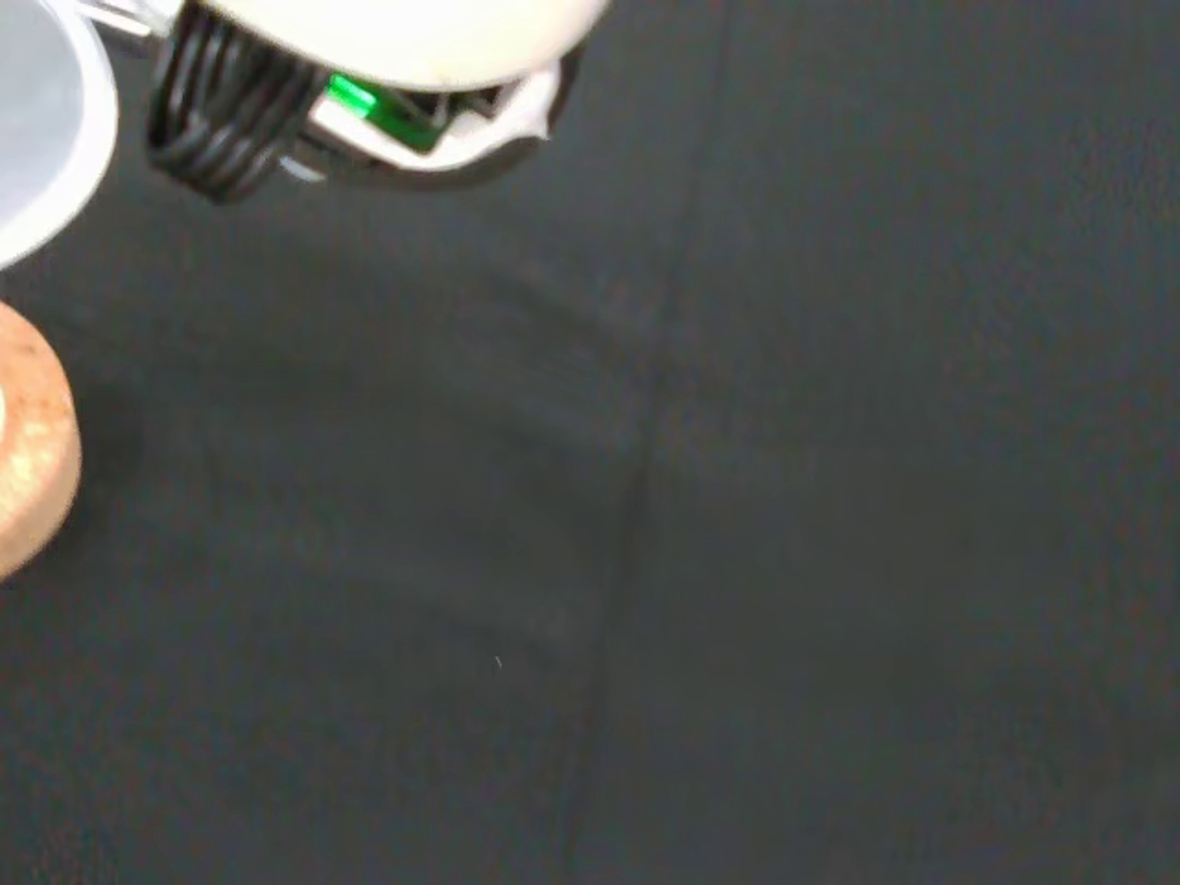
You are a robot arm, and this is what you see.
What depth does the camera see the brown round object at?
27.0 cm

